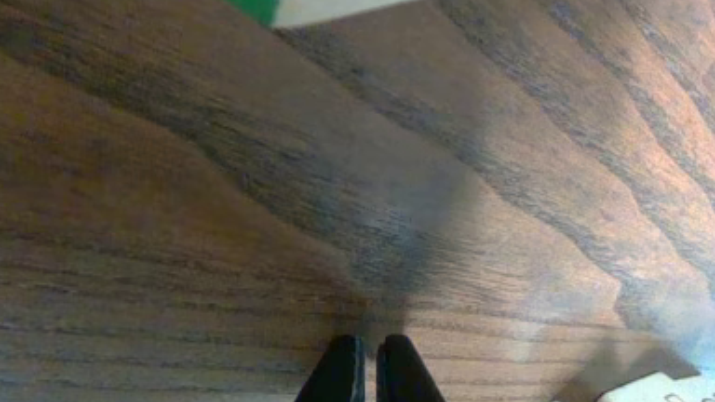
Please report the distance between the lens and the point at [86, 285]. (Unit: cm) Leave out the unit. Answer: 6.9
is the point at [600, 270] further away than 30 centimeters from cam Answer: Nope.
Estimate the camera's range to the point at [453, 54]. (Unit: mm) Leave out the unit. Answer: 80
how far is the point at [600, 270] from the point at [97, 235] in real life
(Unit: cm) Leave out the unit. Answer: 10.4
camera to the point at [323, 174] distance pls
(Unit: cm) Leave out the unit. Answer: 7.9
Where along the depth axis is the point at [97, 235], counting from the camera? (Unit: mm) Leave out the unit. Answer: 67
